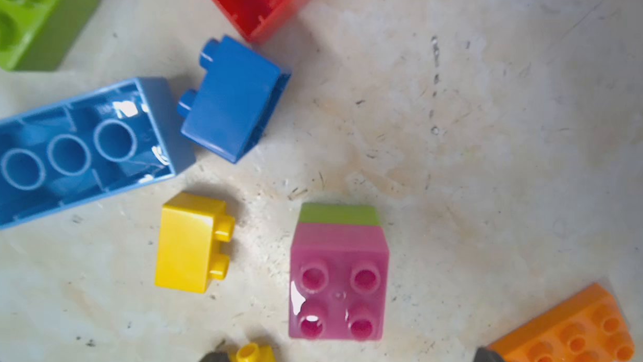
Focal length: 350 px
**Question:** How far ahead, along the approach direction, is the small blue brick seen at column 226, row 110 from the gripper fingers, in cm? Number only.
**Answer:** 3.7

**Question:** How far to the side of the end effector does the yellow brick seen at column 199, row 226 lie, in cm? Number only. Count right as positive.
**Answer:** -5.8

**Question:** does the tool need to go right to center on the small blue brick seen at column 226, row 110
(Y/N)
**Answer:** N

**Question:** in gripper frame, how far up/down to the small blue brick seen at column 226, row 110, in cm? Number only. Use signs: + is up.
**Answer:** 5.3

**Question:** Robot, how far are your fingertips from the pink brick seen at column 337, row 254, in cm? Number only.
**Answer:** 2.8

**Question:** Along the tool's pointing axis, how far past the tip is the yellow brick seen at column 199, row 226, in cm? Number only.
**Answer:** 4.2

